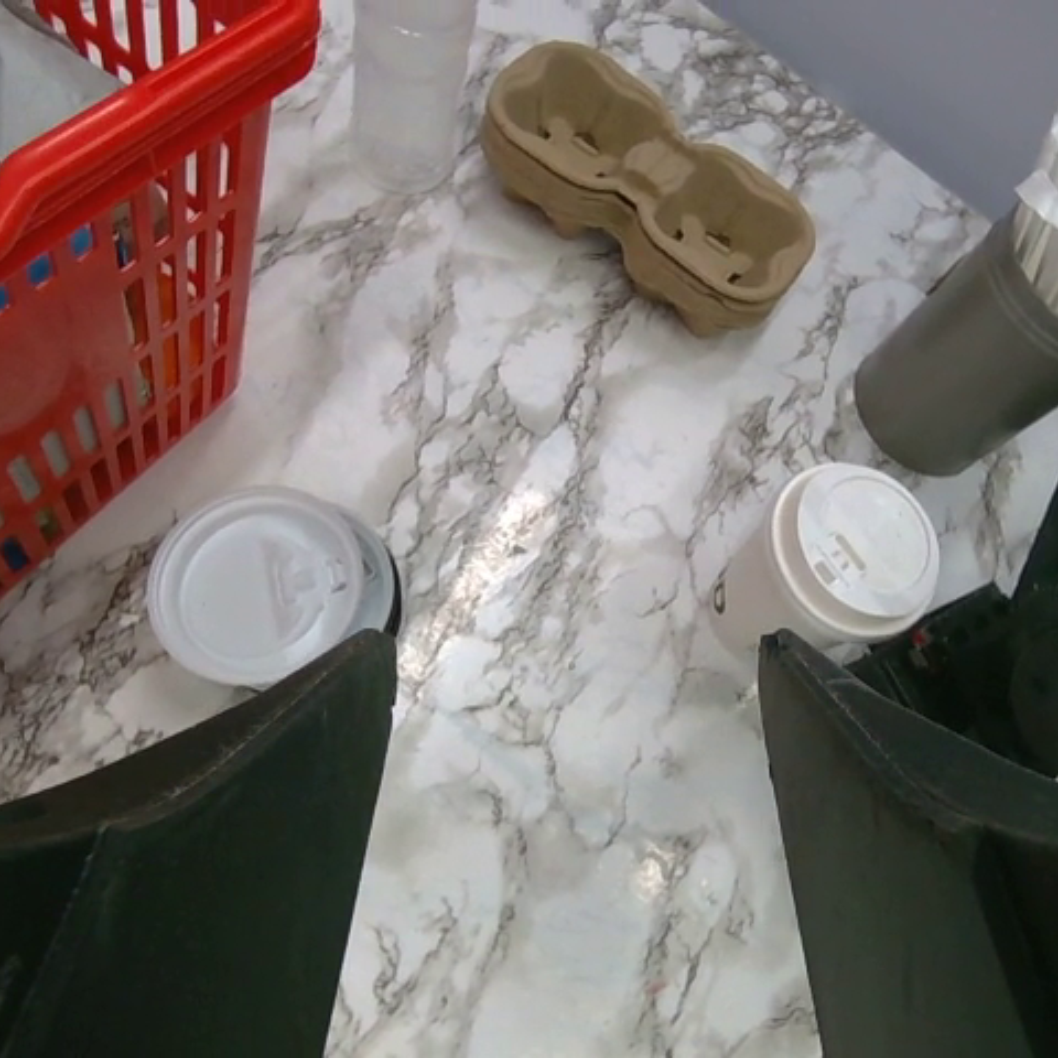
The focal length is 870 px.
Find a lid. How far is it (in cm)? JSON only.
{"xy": [258, 578], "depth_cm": 39.4}
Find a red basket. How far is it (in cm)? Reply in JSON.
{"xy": [71, 307], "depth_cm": 27.9}
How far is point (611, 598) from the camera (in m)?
0.485
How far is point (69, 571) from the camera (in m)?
0.406
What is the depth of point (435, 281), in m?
0.528
